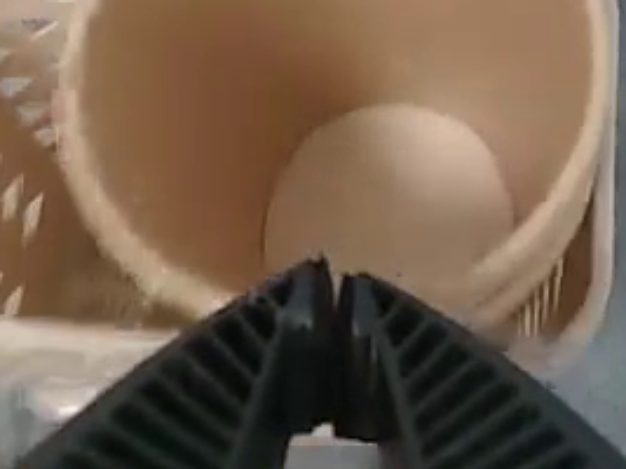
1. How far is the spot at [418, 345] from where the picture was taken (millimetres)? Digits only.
119
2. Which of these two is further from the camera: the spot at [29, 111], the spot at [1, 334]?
spot at [29, 111]
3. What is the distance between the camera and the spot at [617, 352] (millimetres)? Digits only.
306
